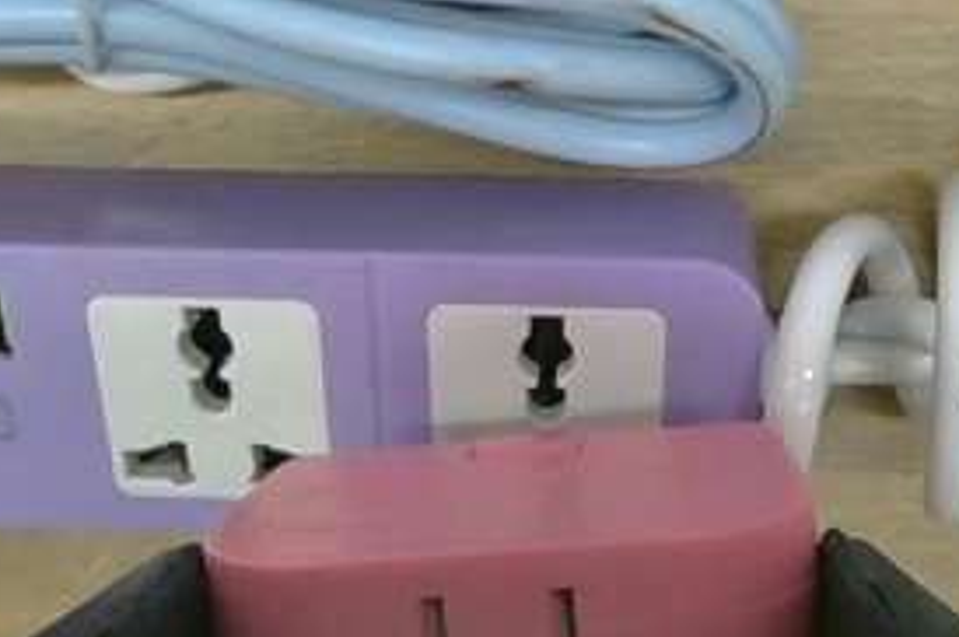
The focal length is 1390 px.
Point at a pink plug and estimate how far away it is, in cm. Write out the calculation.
Pixel: (509, 565)
Opposite edges: (210, 591), (817, 545)
Size in pixels = √((817 - 210)² + (591 - 545)²) = 609 px
Physical size ≈ 6.1 cm
Depth = focal length · physical size / size in pixels = 1390 · 6.1 / 609 = 13.9 cm
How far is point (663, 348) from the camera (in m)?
0.20
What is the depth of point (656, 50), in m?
0.18
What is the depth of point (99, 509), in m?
0.21
